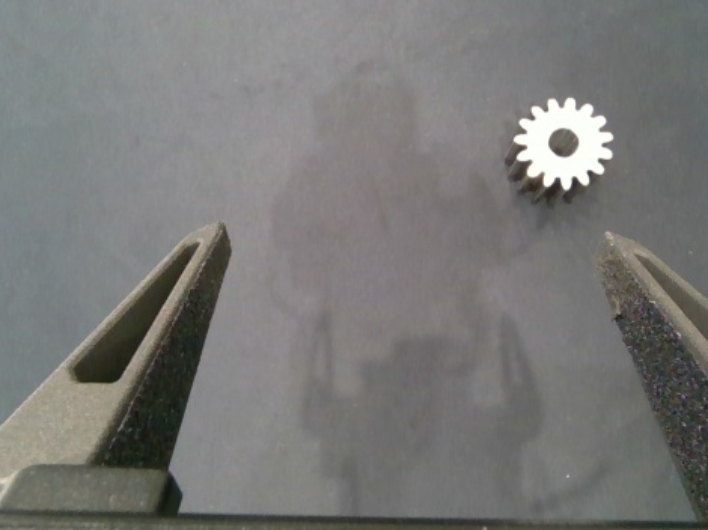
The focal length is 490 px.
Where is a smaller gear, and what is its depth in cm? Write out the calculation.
Position in the image: (558, 152)
Edges: (523, 119), (589, 178)
Apparent size = √((589 - 523)² + (178 - 119)²) = 89 px
True size ≈ 4.6 cm
Distance = focal length × true size / apparent size = 490 × 4.6 / 89 = 25.3 cm
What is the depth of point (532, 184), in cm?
27.3
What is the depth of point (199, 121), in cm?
30.8
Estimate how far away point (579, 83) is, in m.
0.29
